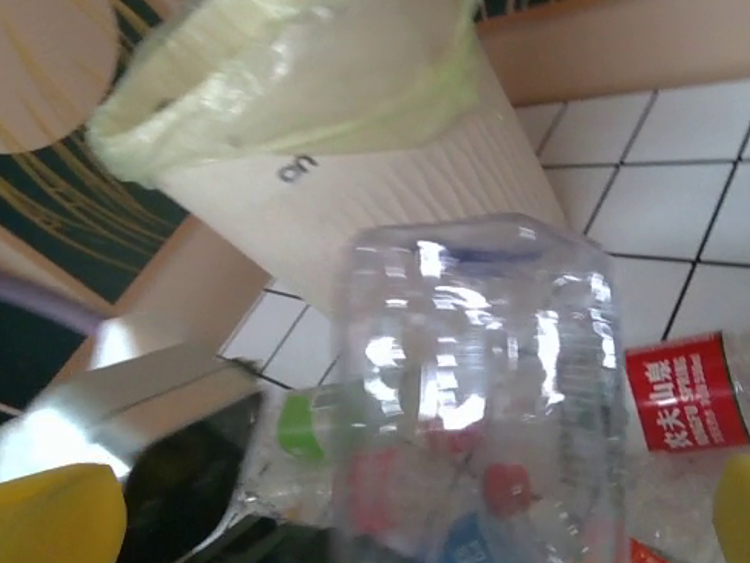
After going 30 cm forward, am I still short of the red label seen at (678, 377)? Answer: No.
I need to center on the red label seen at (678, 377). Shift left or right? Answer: Compared with the jaws, the red label seen at (678, 377) is off to the right.
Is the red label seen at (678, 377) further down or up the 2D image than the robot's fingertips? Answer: In the 2D image, the red label seen at (678, 377) appears further up.
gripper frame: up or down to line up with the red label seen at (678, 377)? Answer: To aim directly at the red label seen at (678, 377), the end effector must shift, in its own frame, down.
